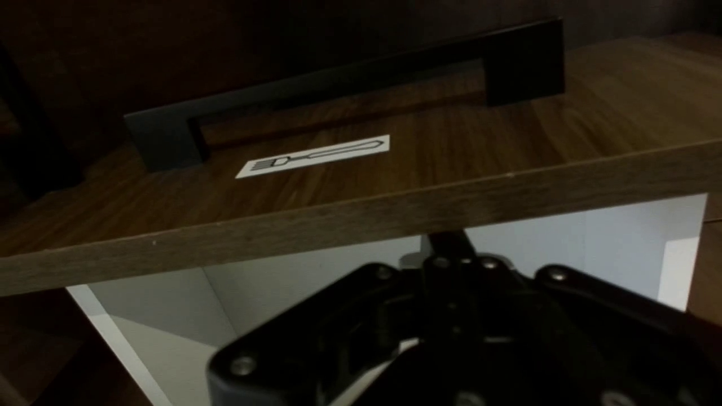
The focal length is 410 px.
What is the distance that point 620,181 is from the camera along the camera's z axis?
13.4cm

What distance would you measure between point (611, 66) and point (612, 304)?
150mm

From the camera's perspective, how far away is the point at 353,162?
176 millimetres

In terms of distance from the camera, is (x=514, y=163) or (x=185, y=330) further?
(x=185, y=330)

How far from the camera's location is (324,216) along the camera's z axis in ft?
0.490

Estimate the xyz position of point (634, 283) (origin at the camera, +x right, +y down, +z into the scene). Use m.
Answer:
(0.135, 0.039, 0.206)

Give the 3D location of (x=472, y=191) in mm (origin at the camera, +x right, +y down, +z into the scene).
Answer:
(37, -4, 140)

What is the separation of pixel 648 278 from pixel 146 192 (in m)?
0.241

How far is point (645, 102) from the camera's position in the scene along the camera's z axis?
0.161 metres

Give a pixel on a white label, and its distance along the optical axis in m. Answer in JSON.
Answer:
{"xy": [313, 155], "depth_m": 0.193}

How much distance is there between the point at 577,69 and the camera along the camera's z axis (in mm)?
215

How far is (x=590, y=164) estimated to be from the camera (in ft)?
0.435

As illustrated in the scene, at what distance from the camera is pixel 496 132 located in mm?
170

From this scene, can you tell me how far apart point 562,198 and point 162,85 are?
0.409 meters

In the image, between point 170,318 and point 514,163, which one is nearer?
point 514,163

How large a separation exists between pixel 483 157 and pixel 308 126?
0.382ft

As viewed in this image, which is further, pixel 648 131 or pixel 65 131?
pixel 65 131

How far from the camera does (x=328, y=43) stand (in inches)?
34.04

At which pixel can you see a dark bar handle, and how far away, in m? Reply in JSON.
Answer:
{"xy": [350, 76], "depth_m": 0.198}
